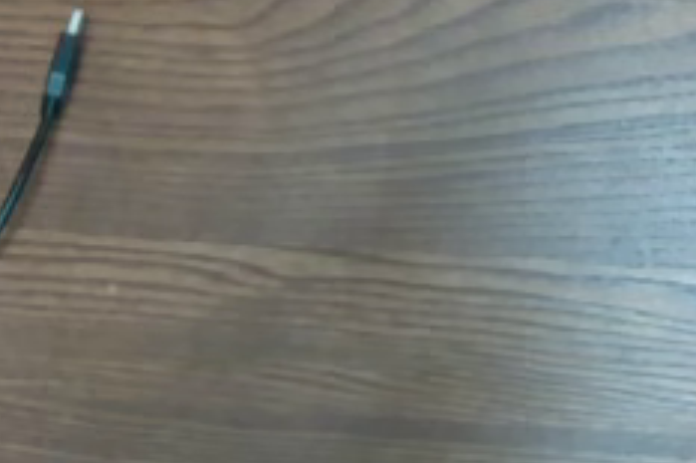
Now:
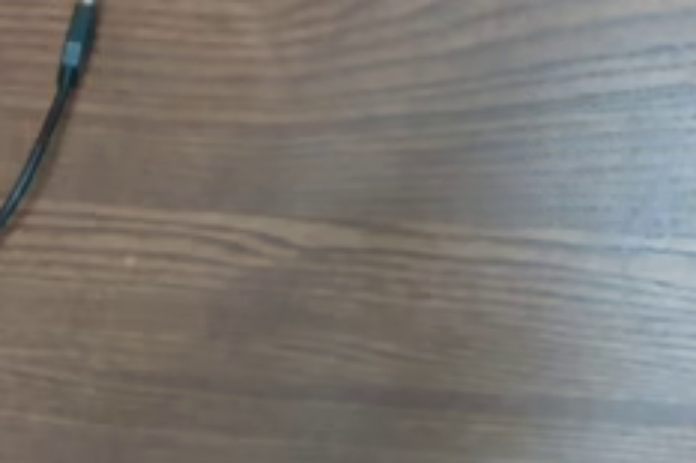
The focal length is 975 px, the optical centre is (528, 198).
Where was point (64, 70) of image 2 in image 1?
[47, 100]
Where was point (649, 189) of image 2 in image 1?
[630, 219]
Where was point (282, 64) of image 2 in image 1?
[265, 94]
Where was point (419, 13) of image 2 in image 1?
[402, 44]
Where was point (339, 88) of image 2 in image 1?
[322, 118]
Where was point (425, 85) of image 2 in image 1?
[408, 115]
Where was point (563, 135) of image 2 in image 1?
[544, 166]
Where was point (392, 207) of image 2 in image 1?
[375, 237]
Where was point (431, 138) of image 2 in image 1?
[414, 168]
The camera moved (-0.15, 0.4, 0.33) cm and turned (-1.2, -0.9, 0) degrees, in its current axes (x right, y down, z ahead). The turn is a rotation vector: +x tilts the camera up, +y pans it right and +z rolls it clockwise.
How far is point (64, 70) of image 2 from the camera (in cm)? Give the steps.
In image 1: (47, 100)
Lens distortion: small
Without the rotation = (47, 100) rotated by (1.2, 0.9, 0) degrees = (65, 80)
Shift in y = 80 - 70 = 10 px
Pixels from centre = 80 - 198 = -118 px
Depth = (focal length * move down - pixels from centre * move ahead) / shift = (975 * 0.4 - (-118) * 0.33) / 10 = (390 - (-38.94)) / 10 = 428.94 / 10 = 42.9 cm
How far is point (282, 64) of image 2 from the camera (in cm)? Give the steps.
In image 1: (265, 94)
Lens distortion: small
Without the rotation = (265, 94) rotated by (1.2, 0.9, 0) degrees = (281, 74)
Shift in y = 74 - 64 = 10 px
Pixels from centre = 74 - 198 = -124 px
Depth = (focal length * move down - pixels from centre * move ahead) / shift = (975 * 0.4 - (-124) * 0.33) / 10 = (390 - (-40.92)) / 10 = 430.92 / 10 = 43.1 cm
